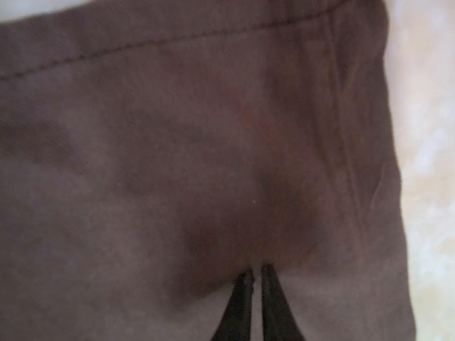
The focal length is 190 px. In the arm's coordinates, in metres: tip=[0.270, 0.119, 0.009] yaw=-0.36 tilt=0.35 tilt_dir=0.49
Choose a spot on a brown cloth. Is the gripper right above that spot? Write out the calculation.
Brown cloth: at (187, 151)
Where the gripper would land: (255, 277)
Offset right in the picture: about -0.028 m
Offset up in the picture: about 0.060 m
Picture right, in the arm's axes = (cos(yaw), sin(yaw)) = (cos(-0.36), sin(-0.36)) = (0.936, -0.352)
Picture up, in the arm's axes = (-sin(yaw), cos(yaw)) = (0.352, 0.936)
Move = offset right * picture right + offset up * picture up = -0.028 * (0.936, -0.352) + 0.060 * (0.352, 0.936) = (-0.005, 0.066) m
Goal = tip + move = (0.270, 0.119) + (-0.005, 0.066) = (0.265, 0.185) m
Distance to move = sqrt((-0.005)^2 + 0.066^2) = 0.066 m
Lined up (within 0.02 m)? 0.066 >= 0.02, so no
